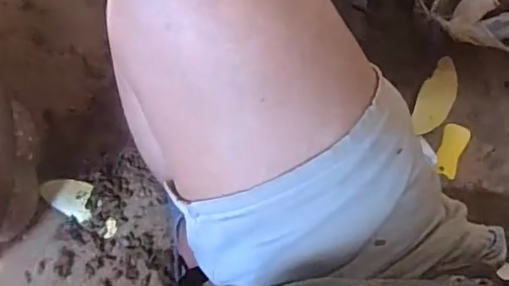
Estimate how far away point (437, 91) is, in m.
0.79
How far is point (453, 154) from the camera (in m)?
0.78
